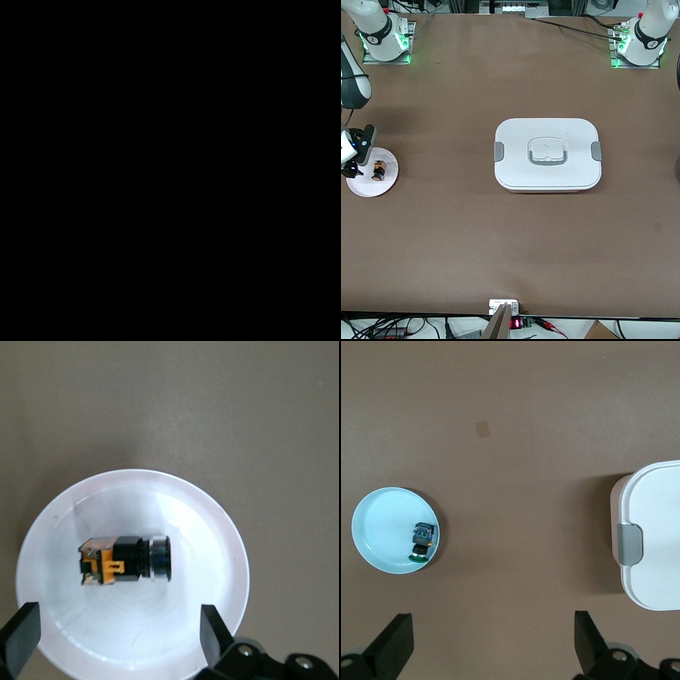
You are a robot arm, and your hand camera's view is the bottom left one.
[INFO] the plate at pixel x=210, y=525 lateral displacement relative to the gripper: right 68 mm
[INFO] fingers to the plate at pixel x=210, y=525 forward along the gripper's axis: 64 mm
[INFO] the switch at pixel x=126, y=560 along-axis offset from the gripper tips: 34 mm
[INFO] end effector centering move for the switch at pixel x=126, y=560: right 1 mm and up 21 mm
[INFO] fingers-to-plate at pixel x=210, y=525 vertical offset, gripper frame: up 42 mm
